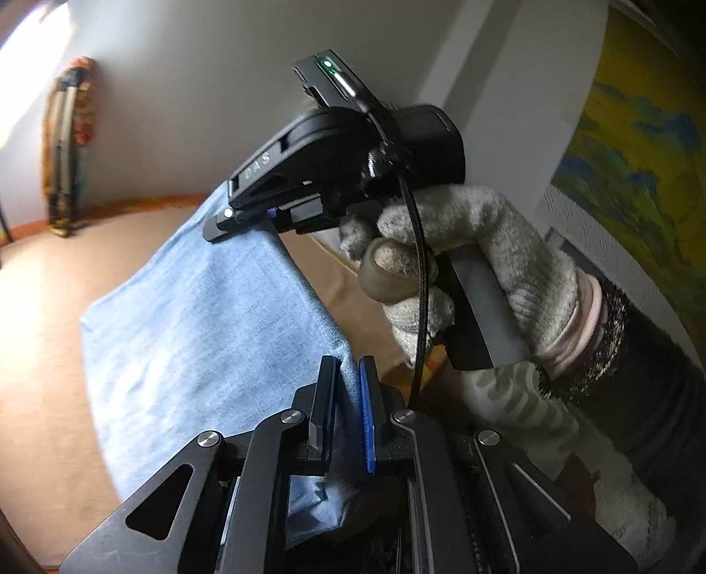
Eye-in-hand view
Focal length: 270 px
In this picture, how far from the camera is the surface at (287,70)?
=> Estimated at 48.1 cm.
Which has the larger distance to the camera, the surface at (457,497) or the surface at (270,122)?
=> My answer is the surface at (270,122).
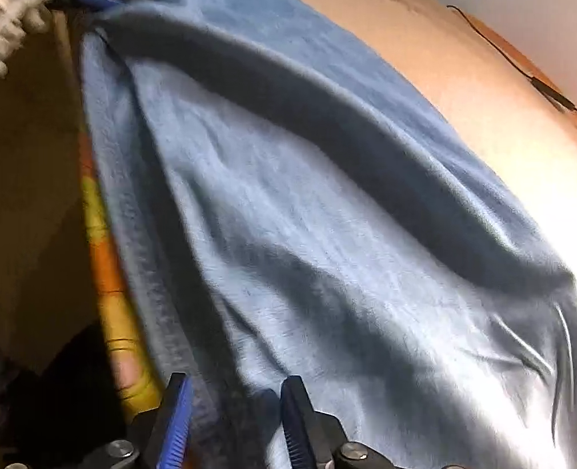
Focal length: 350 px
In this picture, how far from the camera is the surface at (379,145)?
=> Estimated at 17.7 cm.
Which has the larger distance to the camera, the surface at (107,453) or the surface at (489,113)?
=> My answer is the surface at (489,113).
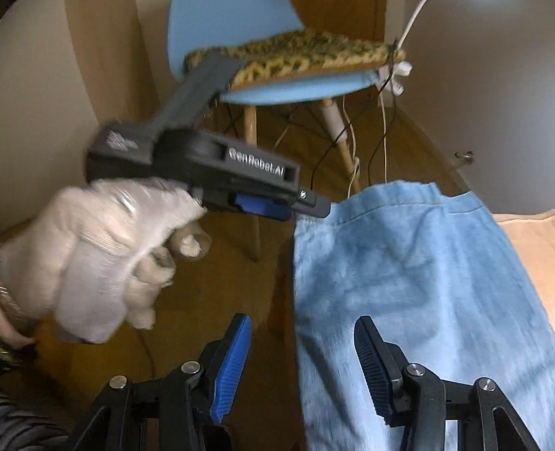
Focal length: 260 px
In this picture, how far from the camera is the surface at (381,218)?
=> Estimated at 20.9 cm.
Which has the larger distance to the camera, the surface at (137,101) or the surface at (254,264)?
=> My answer is the surface at (137,101).
